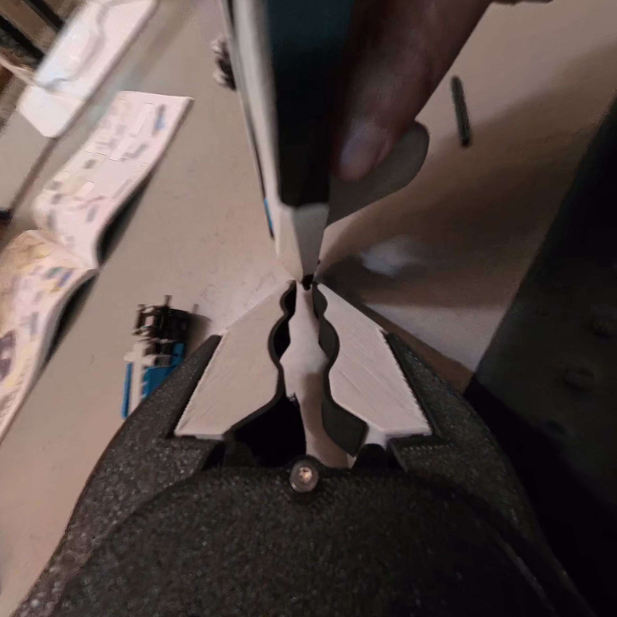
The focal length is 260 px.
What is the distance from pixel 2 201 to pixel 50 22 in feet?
5.64

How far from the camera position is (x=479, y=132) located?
0.480 ft

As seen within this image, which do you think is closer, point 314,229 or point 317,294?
point 314,229

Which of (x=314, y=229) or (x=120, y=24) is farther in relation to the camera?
(x=120, y=24)

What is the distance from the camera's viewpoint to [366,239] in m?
0.15

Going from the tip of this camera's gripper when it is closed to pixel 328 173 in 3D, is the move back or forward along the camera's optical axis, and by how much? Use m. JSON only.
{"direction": "back", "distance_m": 0.083}

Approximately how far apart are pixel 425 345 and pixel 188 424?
0.11 meters

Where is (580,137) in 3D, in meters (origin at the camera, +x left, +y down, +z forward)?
(-0.135, -0.085, 0.128)

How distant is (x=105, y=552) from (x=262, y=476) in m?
0.03

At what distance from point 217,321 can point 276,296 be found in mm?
79

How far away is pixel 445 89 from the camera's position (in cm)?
15.9

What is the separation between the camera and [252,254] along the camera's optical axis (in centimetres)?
18.2

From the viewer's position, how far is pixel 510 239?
0.423ft

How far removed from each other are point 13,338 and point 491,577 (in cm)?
37.3

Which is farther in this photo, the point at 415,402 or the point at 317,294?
the point at 317,294

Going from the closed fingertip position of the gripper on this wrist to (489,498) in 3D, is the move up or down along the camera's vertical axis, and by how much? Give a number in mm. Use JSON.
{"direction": "down", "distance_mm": 53}

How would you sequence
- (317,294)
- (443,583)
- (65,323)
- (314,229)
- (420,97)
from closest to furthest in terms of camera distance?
(443,583), (420,97), (314,229), (317,294), (65,323)

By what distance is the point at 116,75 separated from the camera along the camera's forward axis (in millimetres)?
311

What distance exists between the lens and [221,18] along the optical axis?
0.857ft

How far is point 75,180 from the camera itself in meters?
0.27

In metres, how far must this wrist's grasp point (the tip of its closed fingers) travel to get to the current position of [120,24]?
0.46

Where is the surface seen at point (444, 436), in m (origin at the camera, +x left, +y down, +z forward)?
(-0.033, 0.031, 0.063)

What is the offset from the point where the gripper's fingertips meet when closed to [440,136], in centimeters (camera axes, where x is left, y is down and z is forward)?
(-7.8, -8.8, 0.1)

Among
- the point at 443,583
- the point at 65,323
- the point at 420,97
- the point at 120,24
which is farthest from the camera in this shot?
the point at 120,24

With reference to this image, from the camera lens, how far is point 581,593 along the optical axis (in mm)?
81

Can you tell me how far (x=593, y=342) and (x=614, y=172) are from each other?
0.07 meters

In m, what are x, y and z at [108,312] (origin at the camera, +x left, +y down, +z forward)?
(0.170, 0.004, 0.220)
